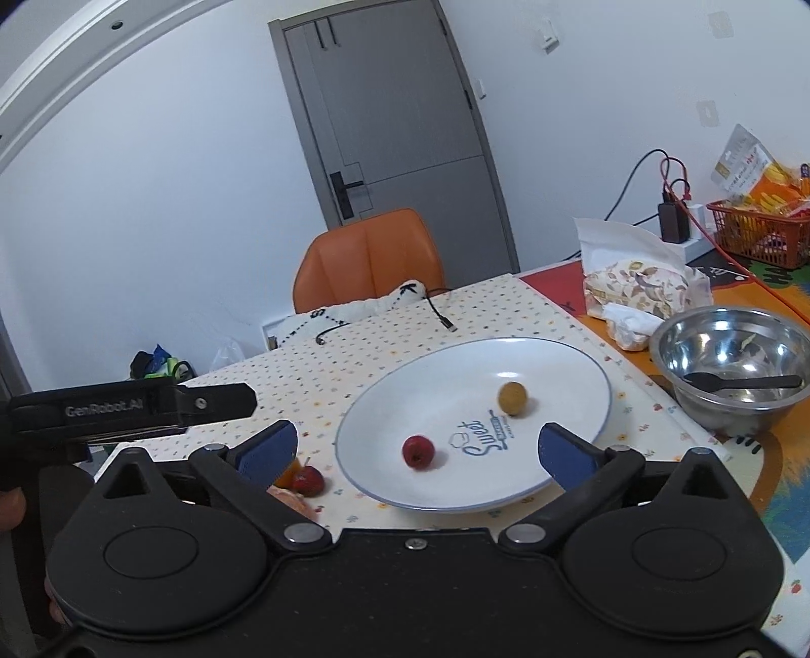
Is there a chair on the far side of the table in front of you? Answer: Yes, there is a chair on the far side of the table.
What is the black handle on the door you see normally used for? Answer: Opening and closing the door.
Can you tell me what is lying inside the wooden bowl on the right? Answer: The bowl on the right is shiny metal, not wooden, and a dark spoon-like utensil is lying in it.
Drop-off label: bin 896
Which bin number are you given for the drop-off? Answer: The drop-off is bin 896.
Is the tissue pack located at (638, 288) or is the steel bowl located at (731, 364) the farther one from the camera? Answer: The tissue pack
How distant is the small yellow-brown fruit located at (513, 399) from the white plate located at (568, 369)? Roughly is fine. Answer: 53 mm
